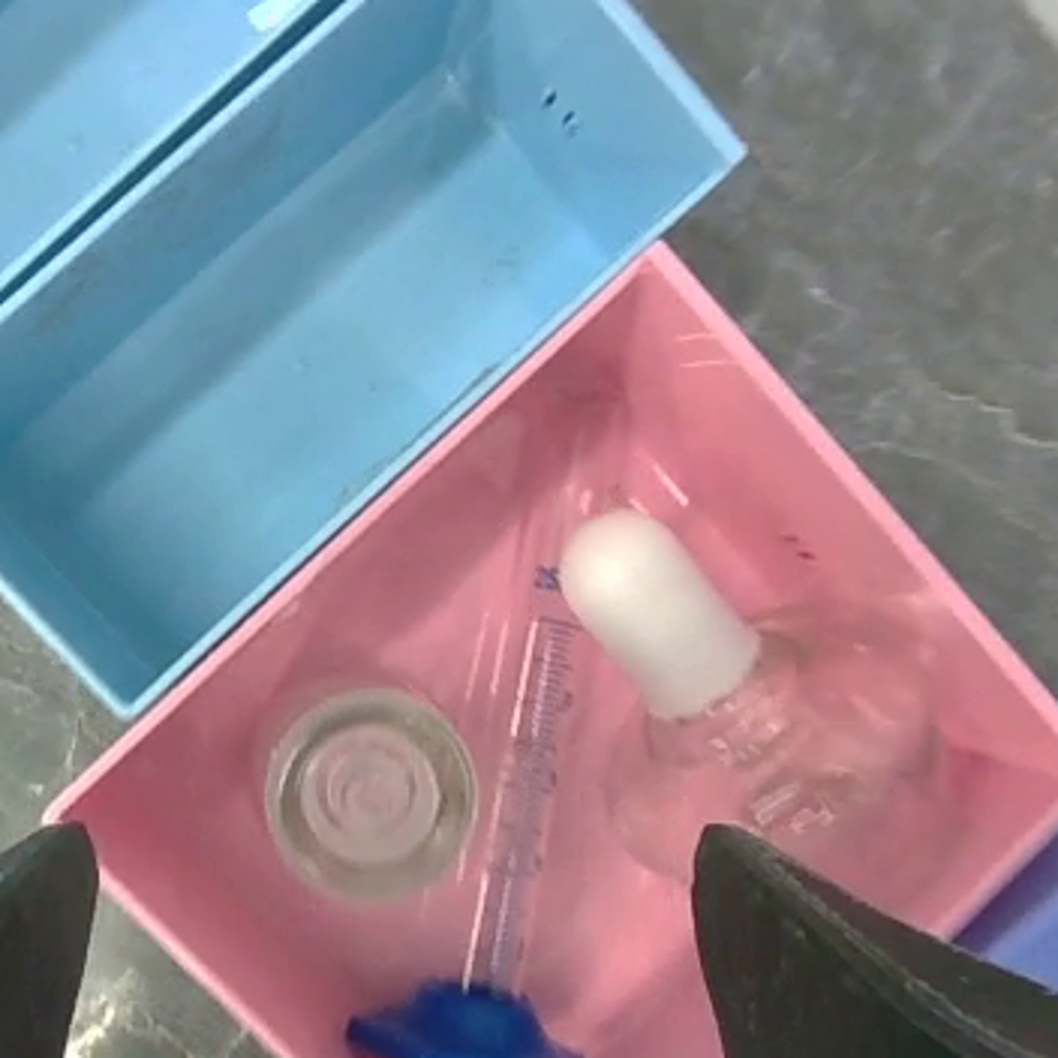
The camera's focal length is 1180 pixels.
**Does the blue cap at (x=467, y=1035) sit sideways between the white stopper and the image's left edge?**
Yes

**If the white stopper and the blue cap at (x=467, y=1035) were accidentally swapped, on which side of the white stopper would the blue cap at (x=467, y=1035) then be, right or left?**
Right

